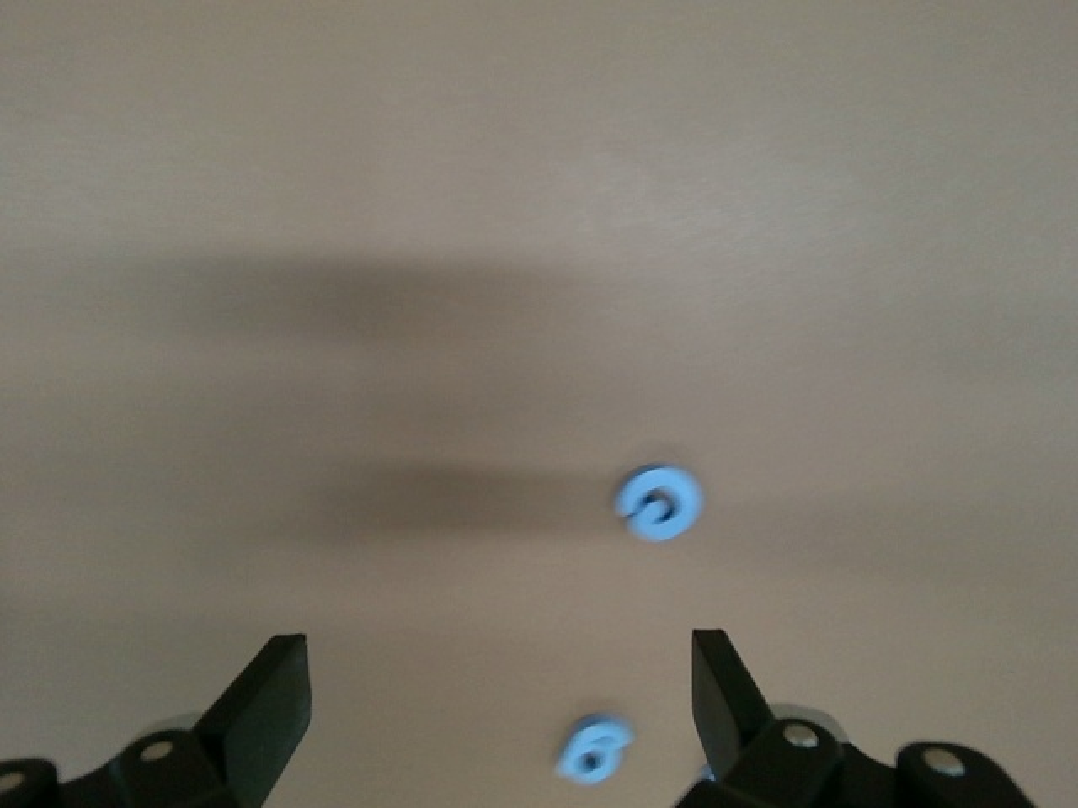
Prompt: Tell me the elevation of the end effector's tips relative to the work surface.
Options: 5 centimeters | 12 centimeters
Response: 12 centimeters

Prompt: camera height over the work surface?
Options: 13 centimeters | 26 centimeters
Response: 26 centimeters

